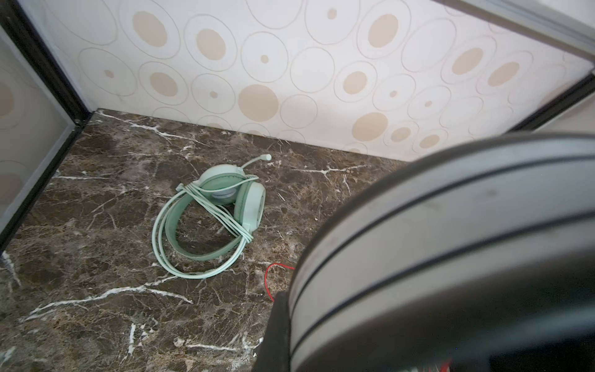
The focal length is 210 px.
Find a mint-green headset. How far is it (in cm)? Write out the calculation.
Position in the image: (224, 186)
Edge pixels: (178, 185), (251, 235)
Span in the image = √((251 − 178)² + (235 − 185)²) = 88 px
Physical span ≈ 18.7 cm
Depth = focal length × physical span ÷ span in the image = 210 × 18.7 ÷ 88 = 44.6 cm
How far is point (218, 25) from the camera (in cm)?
40.4
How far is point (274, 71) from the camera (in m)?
0.482
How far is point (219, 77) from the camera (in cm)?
48.8
